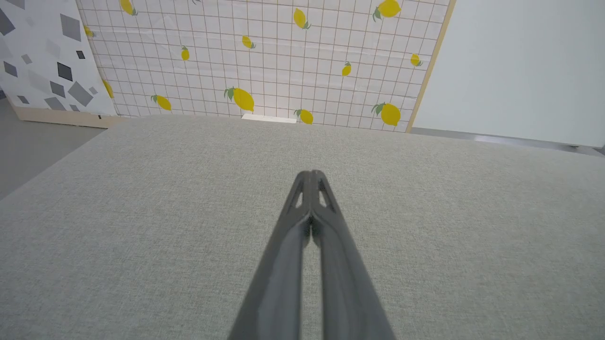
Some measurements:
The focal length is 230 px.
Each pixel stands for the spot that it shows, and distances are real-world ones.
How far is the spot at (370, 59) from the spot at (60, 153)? About 1.270 m.
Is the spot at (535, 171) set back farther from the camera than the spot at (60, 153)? No.
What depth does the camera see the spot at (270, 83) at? About 0.890 m.
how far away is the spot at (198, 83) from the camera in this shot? About 0.908 m.
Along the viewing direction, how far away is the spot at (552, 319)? About 0.169 m.
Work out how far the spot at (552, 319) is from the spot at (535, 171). About 0.266 m.
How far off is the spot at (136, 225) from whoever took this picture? About 0.225 m.
